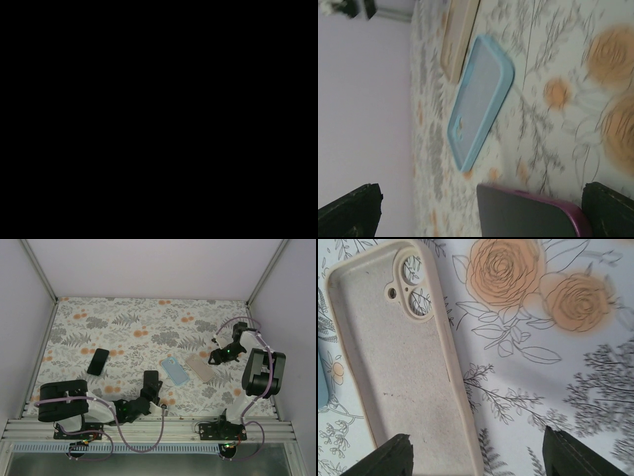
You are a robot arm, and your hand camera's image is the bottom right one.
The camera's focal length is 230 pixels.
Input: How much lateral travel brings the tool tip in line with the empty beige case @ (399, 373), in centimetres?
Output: The TCP must translate sideways to align with the empty beige case @ (399, 373), by 5.5 cm left.
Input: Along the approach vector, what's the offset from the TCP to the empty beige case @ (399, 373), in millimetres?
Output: The fingertips would draw even with the empty beige case @ (399, 373) after a forward move of 62 mm.
